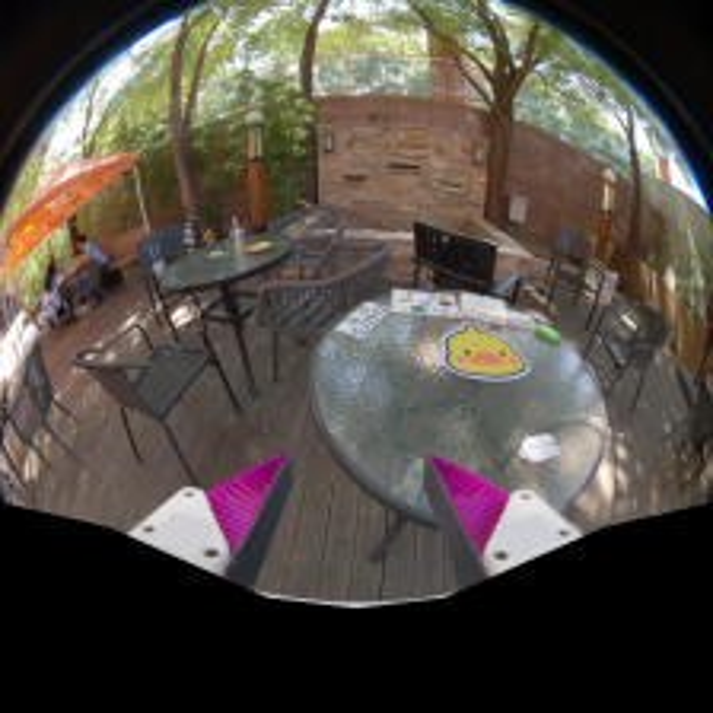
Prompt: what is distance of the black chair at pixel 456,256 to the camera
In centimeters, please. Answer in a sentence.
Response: In camera coordinates, the black chair at pixel 456,256 has a depth of 122.8 cm.

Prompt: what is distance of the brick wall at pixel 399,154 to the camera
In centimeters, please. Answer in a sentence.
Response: In camera coordinates, the brick wall at pixel 399,154 has a depth of 325.5 cm.

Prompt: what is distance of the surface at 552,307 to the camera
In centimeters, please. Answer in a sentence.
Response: In camera coordinates, the surface at 552,307 has a depth of 241.0 cm.

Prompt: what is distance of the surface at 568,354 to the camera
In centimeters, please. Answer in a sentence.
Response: In camera coordinates, the surface at 568,354 has a depth of 62.9 cm.

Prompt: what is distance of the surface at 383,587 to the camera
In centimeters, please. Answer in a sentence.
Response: In camera coordinates, the surface at 383,587 has a depth of 70.2 cm.

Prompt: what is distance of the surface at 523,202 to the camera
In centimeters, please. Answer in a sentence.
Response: In camera coordinates, the surface at 523,202 has a depth of 344.7 cm.

